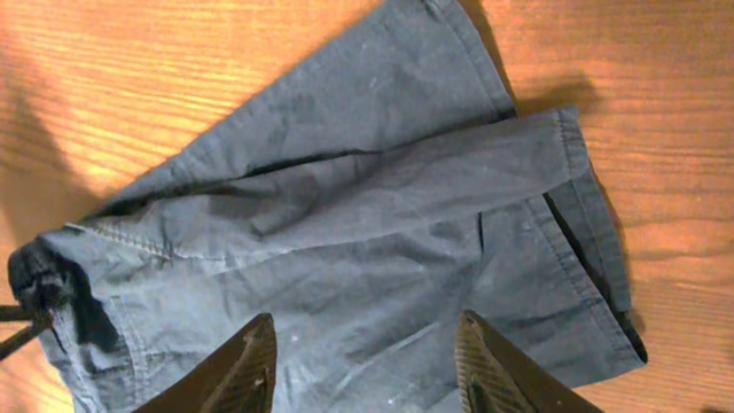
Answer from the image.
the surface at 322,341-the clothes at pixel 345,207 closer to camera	the clothes at pixel 345,207
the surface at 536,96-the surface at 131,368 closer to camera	the surface at 536,96
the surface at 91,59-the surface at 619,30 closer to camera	the surface at 619,30
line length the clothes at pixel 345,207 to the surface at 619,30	8.2 in
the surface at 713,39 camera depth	8.8 in
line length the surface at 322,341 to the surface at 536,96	9.8 in
